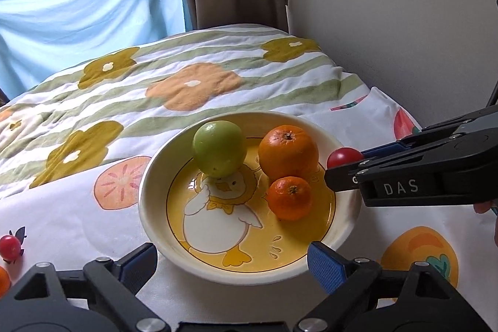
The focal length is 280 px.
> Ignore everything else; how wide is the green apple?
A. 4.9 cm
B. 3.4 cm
A
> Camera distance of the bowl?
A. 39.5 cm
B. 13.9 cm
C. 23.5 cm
C
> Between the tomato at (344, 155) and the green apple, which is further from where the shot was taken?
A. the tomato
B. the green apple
B
